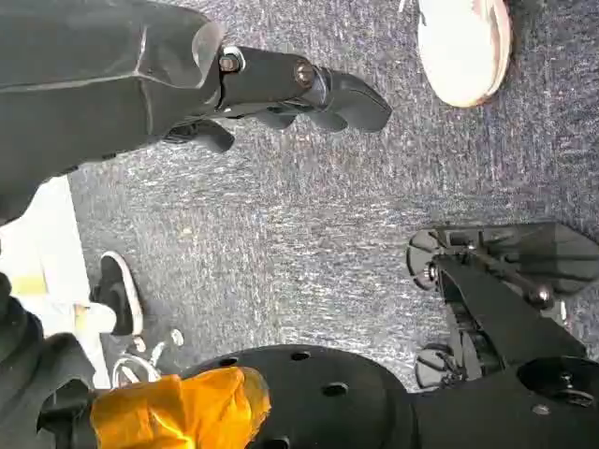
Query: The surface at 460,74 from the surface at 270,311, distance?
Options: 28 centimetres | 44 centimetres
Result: 44 centimetres
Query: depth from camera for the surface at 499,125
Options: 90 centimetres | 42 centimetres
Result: 42 centimetres
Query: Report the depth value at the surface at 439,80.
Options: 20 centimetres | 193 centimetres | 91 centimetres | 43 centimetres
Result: 43 centimetres
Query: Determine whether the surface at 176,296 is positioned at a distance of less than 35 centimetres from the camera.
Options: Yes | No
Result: No
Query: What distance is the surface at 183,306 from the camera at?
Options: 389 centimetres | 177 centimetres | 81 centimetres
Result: 81 centimetres
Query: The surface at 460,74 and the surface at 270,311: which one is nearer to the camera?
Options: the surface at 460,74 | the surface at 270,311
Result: the surface at 460,74
